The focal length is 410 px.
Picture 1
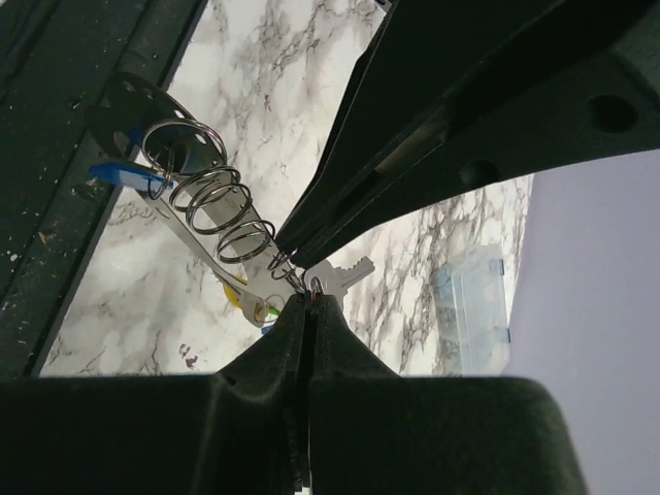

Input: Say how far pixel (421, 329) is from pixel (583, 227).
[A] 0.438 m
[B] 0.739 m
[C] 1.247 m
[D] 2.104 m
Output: [A] 0.438 m
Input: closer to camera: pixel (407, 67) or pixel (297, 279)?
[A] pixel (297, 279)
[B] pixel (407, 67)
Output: [B] pixel (407, 67)
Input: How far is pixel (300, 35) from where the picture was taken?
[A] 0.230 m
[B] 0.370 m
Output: [B] 0.370 m
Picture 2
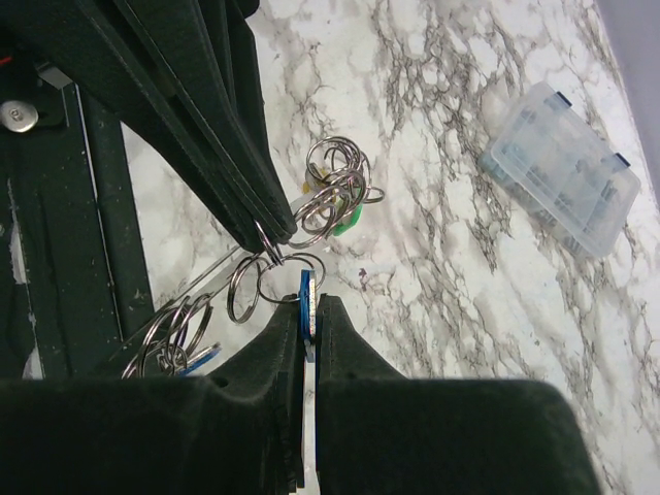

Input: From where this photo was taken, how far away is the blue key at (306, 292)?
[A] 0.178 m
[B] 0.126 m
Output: [B] 0.126 m
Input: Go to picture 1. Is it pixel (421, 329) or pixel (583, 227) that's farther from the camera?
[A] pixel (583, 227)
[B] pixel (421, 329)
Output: [A] pixel (583, 227)
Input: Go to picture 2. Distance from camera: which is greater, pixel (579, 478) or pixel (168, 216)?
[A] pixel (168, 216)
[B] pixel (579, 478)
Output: [A] pixel (168, 216)
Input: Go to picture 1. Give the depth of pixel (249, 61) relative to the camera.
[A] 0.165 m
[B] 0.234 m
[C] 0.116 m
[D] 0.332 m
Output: [D] 0.332 m
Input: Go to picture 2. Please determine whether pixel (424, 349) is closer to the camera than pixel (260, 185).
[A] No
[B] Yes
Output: [A] No
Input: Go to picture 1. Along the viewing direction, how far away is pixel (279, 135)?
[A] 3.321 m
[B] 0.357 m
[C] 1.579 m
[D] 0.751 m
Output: [B] 0.357 m
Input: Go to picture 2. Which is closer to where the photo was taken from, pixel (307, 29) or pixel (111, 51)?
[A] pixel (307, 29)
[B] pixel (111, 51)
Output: [B] pixel (111, 51)
